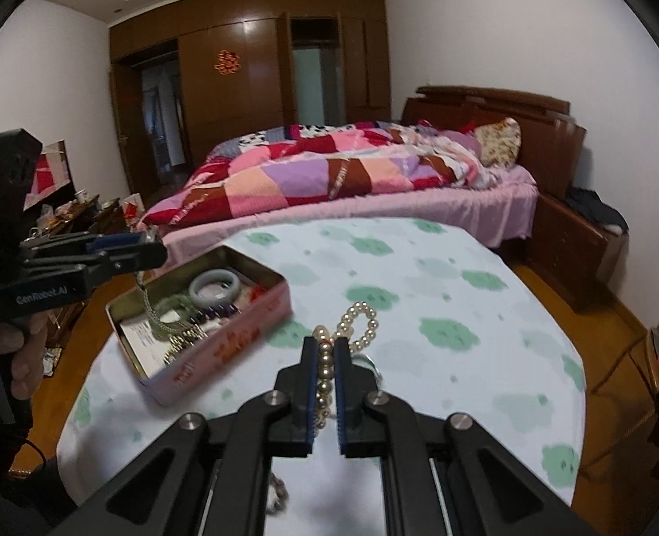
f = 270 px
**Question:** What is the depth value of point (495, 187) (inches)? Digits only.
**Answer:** 47.2

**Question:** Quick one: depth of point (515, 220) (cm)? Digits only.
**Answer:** 121.2

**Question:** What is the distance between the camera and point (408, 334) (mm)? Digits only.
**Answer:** 285

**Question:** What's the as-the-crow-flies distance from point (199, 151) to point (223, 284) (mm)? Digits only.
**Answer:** 3265

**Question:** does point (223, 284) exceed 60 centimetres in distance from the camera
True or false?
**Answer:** False

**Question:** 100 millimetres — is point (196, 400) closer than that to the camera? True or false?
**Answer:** False

